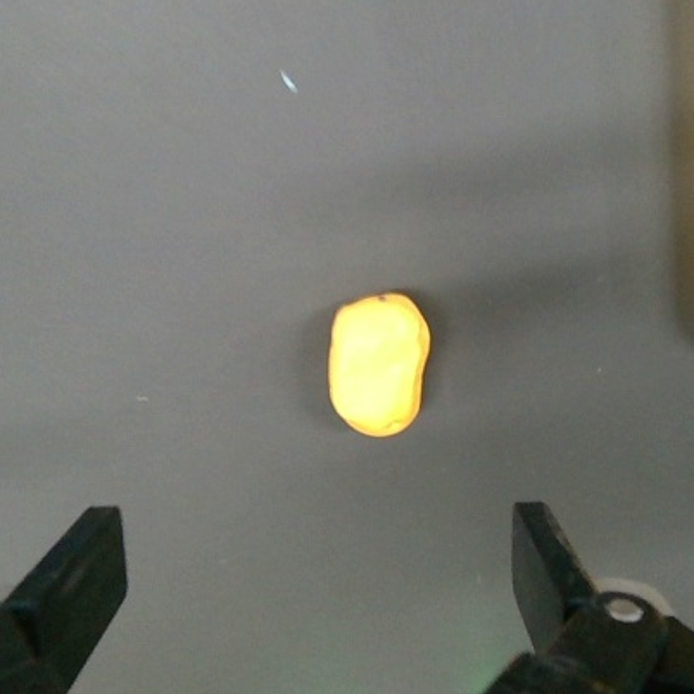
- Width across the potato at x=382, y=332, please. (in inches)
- Best guess: 2.2 in.
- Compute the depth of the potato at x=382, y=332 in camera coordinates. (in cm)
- Estimated at 39.5 cm.
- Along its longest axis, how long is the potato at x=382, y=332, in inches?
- Looks like 3.5 in.
